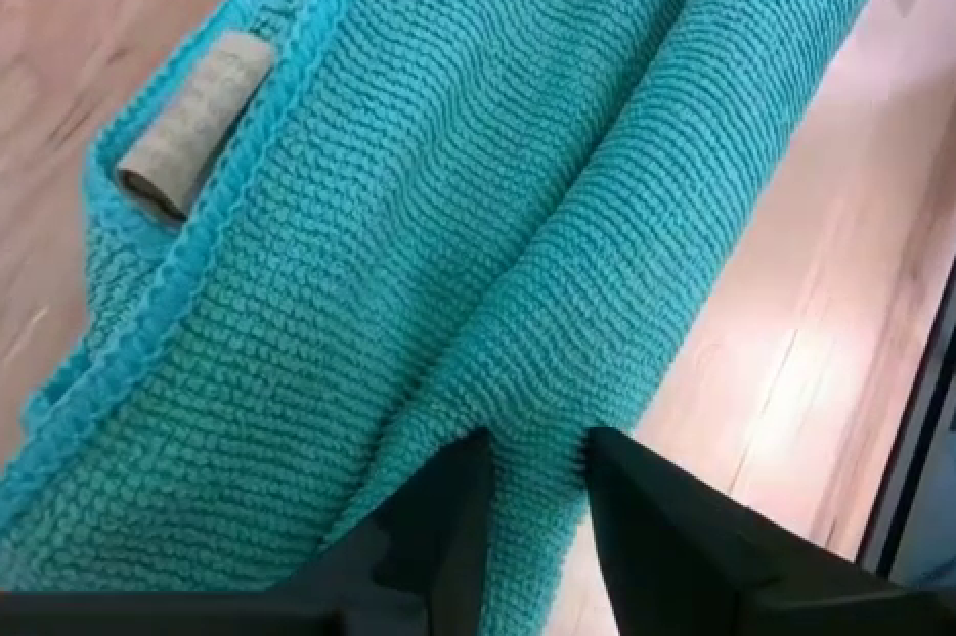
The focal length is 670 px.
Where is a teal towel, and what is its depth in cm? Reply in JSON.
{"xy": [529, 412], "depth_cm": 10.7}
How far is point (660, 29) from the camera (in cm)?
13.3
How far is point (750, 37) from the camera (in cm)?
12.3
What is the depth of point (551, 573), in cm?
11.0
